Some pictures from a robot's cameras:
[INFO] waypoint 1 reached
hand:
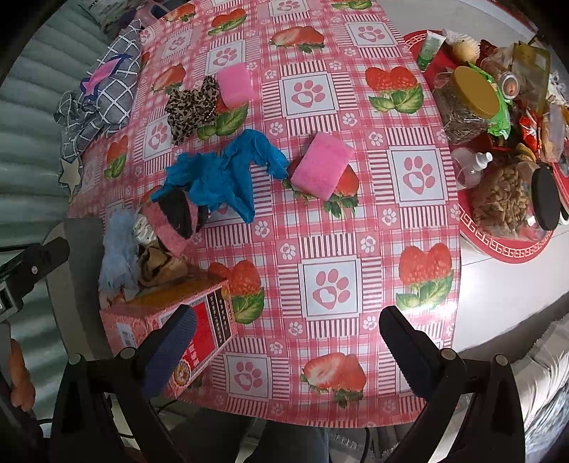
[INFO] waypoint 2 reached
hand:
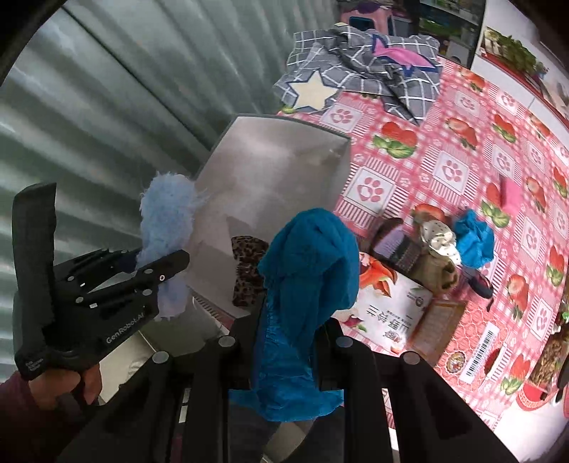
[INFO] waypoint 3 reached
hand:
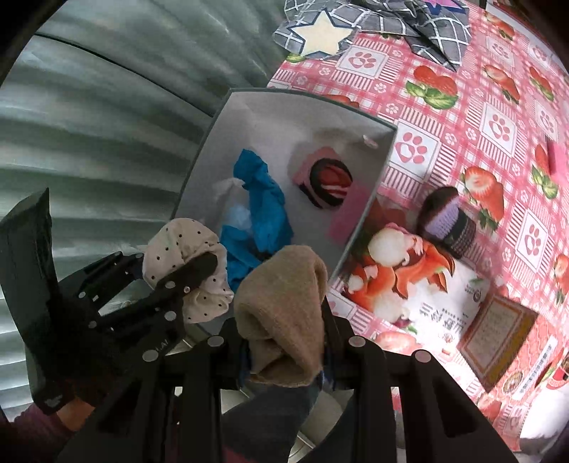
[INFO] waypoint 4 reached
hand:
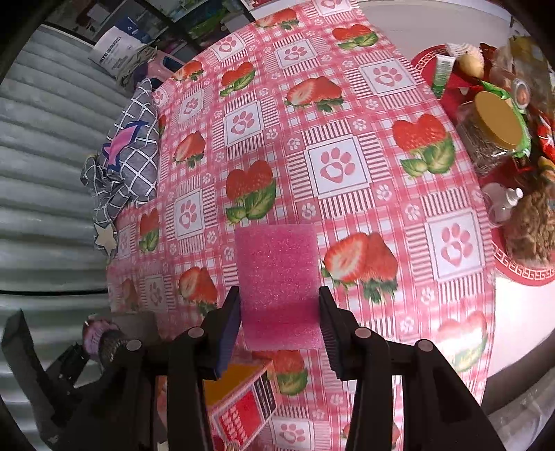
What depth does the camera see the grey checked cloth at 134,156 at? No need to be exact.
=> 13 inches
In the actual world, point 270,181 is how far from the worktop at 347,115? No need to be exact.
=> 5 inches
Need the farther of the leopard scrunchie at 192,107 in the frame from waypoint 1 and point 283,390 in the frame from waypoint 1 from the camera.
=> point 283,390 in the frame from waypoint 1
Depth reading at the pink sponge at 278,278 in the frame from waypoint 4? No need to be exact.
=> 4 inches
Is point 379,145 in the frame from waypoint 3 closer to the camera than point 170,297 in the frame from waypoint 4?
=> yes
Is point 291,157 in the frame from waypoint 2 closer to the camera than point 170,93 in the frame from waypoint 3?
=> yes
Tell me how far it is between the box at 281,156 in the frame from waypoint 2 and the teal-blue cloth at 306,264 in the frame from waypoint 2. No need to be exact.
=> 14 inches
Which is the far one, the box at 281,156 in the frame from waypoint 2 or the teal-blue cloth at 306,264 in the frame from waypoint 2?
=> the box
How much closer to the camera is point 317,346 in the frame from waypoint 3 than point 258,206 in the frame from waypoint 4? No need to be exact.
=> 8 inches
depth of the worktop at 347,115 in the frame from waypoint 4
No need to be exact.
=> 9 inches
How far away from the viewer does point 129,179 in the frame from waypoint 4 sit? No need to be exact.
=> 13 inches
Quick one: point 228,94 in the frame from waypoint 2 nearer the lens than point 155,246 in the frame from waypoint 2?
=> no
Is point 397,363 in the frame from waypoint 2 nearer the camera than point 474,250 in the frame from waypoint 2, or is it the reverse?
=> point 397,363 in the frame from waypoint 2
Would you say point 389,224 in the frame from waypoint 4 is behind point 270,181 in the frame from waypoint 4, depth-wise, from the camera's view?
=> no
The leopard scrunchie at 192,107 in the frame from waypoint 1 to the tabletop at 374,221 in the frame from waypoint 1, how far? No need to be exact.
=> 10 inches
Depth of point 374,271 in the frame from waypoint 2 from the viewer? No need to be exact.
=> 10 inches
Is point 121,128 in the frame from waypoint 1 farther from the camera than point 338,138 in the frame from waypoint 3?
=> yes
